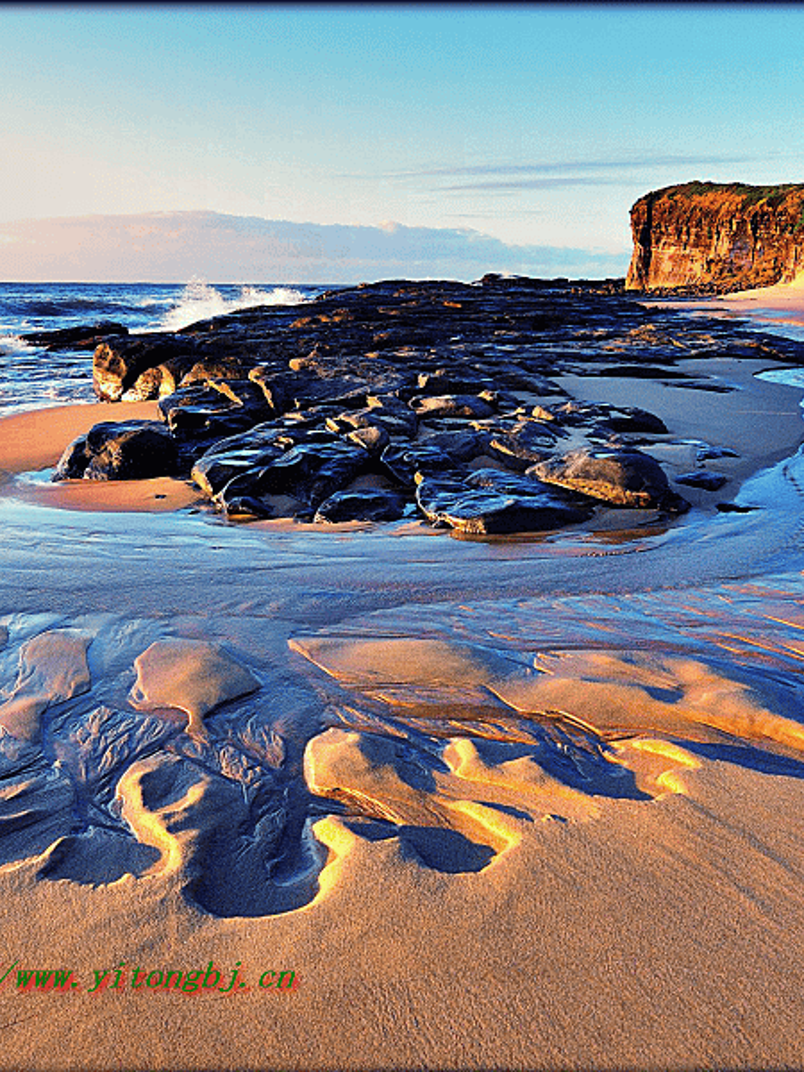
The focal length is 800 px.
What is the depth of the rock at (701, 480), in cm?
569.9
